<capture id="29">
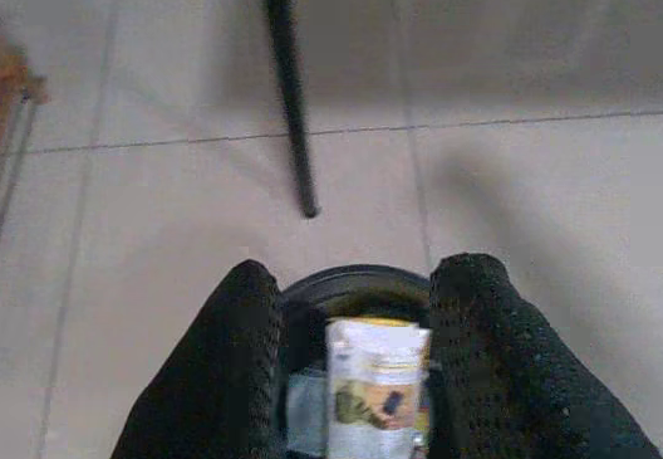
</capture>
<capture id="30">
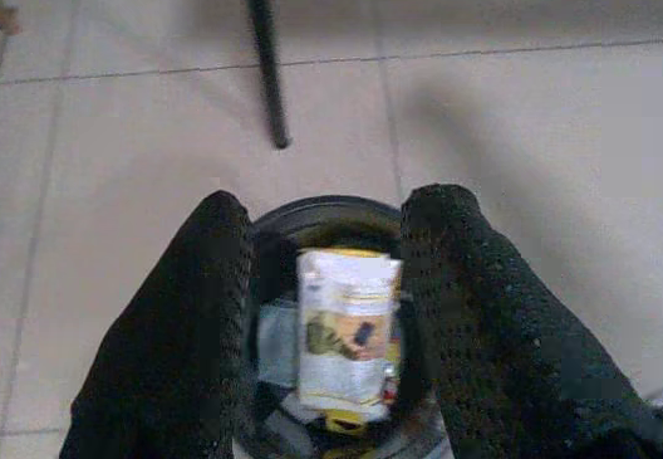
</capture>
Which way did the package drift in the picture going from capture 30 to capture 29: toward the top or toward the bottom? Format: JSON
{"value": "toward the bottom"}
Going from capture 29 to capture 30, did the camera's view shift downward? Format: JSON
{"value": "yes"}
